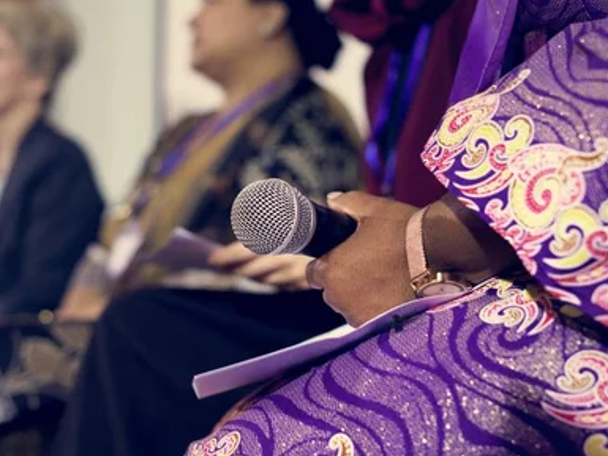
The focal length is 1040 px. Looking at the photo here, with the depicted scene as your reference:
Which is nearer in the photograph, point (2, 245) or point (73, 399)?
point (73, 399)

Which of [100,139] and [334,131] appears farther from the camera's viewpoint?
[100,139]

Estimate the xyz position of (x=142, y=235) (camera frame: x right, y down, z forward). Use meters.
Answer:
(-0.26, 0.01, 1.66)

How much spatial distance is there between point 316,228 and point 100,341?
42 cm

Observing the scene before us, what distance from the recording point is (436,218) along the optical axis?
715 millimetres

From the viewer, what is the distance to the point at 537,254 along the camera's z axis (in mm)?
614

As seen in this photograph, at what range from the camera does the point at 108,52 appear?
304 cm

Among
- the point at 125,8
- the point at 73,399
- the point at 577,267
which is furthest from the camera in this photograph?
the point at 125,8

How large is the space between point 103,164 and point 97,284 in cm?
130

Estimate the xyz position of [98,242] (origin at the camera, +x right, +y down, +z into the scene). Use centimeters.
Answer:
(-41, 3, 204)

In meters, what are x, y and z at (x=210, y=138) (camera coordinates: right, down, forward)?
(-0.15, -0.15, 1.68)

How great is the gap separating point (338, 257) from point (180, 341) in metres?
0.32

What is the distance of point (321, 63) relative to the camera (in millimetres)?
1797

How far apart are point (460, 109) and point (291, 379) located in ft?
0.75

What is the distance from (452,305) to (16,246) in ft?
4.85

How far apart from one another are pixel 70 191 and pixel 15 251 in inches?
6.2

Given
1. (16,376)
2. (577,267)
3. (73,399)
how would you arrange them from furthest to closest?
(16,376) → (73,399) → (577,267)

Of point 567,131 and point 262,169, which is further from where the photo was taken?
point 262,169

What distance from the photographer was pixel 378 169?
116 centimetres

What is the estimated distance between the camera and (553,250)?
61 cm

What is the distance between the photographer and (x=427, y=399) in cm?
65

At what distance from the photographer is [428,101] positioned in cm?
104

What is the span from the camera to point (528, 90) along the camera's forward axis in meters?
0.66
